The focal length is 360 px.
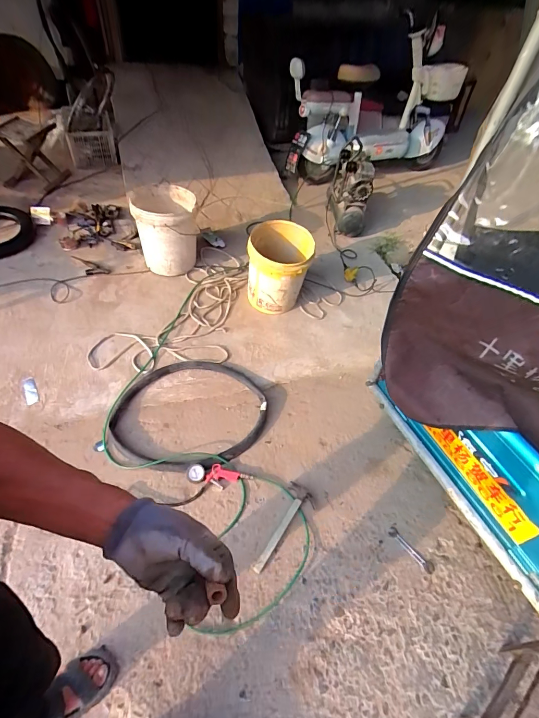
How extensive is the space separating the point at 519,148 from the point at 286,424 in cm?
122.4

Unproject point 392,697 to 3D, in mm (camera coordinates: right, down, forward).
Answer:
(338, 933, 989)

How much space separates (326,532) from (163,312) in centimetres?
126.8

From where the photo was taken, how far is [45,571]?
1.14 m

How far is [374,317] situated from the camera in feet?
6.71

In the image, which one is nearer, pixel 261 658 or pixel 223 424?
pixel 261 658

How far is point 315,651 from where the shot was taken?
1051 millimetres

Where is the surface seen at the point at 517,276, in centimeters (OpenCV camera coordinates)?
(52.1, -17.2, 75.5)

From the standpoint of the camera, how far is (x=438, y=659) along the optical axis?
105.8cm

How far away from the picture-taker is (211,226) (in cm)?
241.8

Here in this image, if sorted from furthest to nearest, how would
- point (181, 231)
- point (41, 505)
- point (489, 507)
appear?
point (181, 231) → point (489, 507) → point (41, 505)

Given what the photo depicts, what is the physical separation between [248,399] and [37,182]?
6.370ft

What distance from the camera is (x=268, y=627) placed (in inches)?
42.61

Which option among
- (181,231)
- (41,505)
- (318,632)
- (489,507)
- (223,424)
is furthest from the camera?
(181,231)

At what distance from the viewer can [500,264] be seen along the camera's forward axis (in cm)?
76.0

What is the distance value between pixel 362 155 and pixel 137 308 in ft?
5.39

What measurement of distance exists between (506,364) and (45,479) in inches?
36.46

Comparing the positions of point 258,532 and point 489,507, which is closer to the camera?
point 489,507

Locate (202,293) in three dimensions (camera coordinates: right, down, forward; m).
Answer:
(-0.362, -0.353, 1.941)

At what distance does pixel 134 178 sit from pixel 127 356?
4.957 ft

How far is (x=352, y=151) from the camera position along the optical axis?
2392 millimetres

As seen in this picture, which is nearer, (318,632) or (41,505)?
(41,505)

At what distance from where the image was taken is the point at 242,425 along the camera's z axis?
5.161ft
